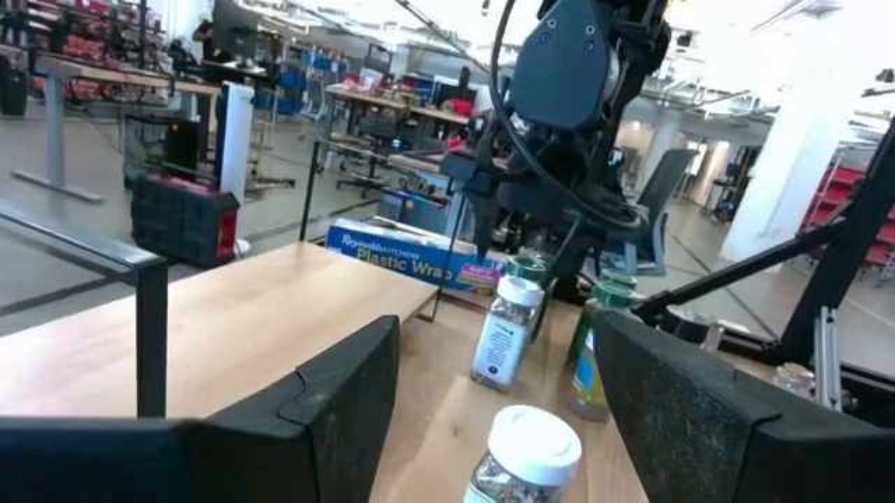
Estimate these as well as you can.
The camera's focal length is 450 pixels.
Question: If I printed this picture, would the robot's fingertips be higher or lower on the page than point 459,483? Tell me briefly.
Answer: The robot's fingertips are higher in the picture.

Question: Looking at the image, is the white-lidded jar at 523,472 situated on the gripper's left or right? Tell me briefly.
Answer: Right, as far as I can tell.

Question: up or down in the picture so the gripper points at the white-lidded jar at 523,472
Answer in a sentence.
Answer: The answer is down.

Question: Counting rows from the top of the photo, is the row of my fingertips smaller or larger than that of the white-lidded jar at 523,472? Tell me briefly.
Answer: The row number is smaller for the fingertips.

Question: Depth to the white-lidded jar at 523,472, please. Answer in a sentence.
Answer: It's roughly 20.9 cm from the lens.

